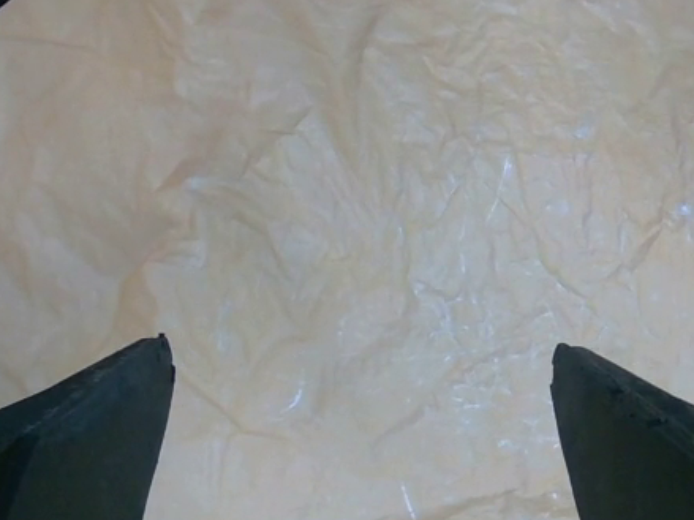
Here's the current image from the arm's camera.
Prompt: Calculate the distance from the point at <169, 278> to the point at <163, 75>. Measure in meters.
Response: about 0.093 meters

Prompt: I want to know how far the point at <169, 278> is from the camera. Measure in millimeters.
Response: about 307 millimeters

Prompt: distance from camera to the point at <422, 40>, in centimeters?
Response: about 36.4 centimeters

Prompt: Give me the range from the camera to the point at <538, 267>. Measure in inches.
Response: about 14.9 inches

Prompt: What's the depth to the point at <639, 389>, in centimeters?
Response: about 10.8 centimeters

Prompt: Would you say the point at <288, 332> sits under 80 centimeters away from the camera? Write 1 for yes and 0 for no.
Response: 1

